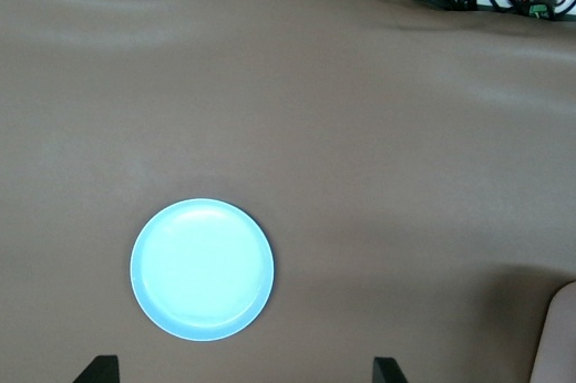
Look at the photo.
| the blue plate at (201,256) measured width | 7.3 inches |
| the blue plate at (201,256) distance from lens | 22.3 inches |
